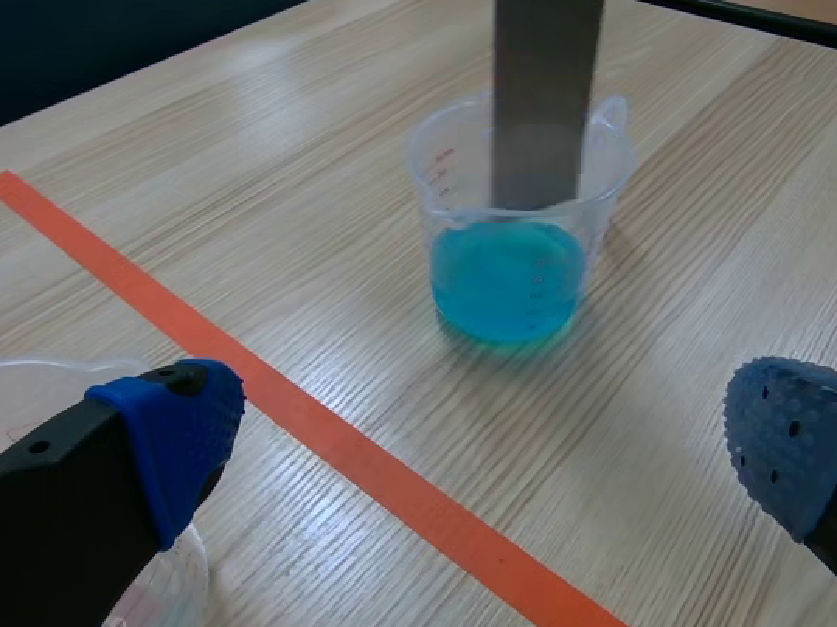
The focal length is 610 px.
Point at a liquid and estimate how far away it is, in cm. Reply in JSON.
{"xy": [505, 278], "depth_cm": 25.9}
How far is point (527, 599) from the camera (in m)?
0.21
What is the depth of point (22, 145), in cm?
43.0
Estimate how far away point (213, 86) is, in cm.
48.0
